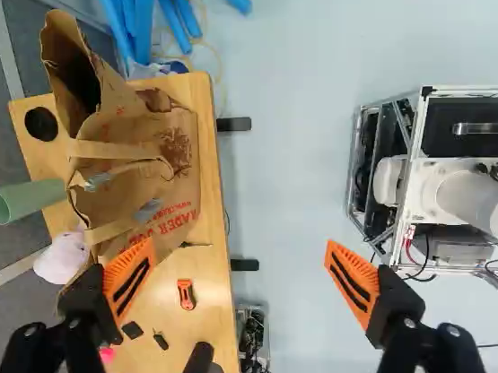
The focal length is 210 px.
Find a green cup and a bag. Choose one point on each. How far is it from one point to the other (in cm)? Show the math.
Green cup: at (27, 195), depth ≈ 51.7 cm
Bag: at (133, 181), depth ≈ 38.4 cm
Difference across the image ≈ 33.2 cm
Depth difference = 51.7 - 38.4 = 13.3 cm
Total distance = √(difference across the image² + depth difference²) = √(33.2² + 13.3²) = 35.8 cm
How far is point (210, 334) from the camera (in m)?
0.704
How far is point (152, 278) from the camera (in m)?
0.673
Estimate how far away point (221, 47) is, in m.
1.061
